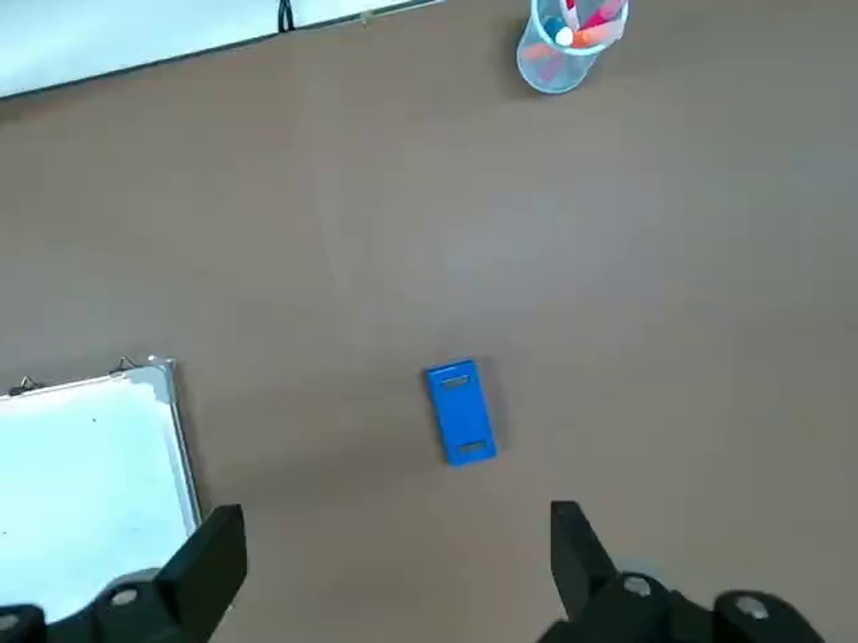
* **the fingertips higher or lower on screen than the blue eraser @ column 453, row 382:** Lower.
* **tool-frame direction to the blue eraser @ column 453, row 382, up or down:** Down.
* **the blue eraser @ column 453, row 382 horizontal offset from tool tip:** Right 3 cm.
